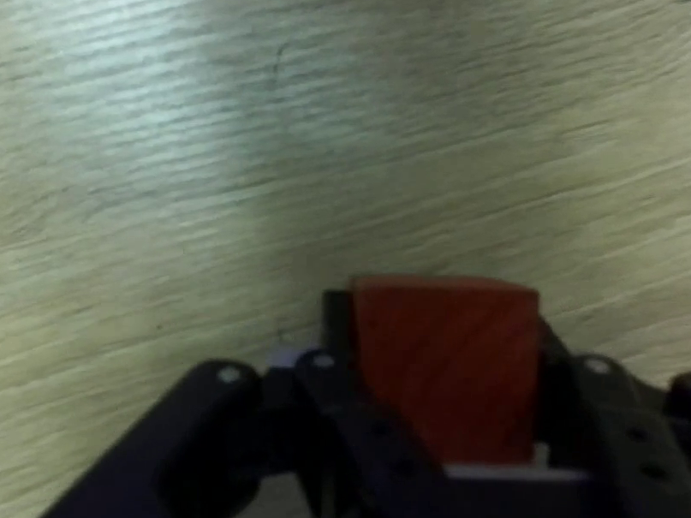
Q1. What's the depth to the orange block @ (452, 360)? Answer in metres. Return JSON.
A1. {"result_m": 0.138}

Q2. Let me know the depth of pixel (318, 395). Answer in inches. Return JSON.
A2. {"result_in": 4.4}

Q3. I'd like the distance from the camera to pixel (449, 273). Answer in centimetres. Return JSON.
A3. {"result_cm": 18.1}

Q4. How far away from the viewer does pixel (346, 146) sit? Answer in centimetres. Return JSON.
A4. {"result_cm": 17.4}

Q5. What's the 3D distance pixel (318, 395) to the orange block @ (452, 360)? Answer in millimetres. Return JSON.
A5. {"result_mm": 38}

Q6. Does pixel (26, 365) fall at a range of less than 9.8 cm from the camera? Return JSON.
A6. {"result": false}

